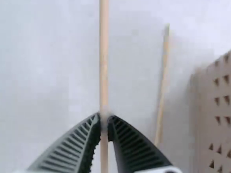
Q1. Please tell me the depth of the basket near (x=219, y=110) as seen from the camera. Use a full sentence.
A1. From where the picture was taken, the basket near (x=219, y=110) is about 15.1cm away.

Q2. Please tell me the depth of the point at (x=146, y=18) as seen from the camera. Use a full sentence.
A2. From where the picture was taken, the point at (x=146, y=18) is about 21.0cm away.

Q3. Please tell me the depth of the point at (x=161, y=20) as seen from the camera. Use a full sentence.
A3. From where the picture was taken, the point at (x=161, y=20) is about 20.8cm away.

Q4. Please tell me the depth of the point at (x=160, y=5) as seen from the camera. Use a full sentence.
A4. From where the picture was taken, the point at (x=160, y=5) is about 20.9cm away.

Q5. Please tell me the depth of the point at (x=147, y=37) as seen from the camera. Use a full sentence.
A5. From where the picture was taken, the point at (x=147, y=37) is about 20.8cm away.

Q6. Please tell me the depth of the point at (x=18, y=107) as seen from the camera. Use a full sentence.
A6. From where the picture was taken, the point at (x=18, y=107) is about 21.2cm away.

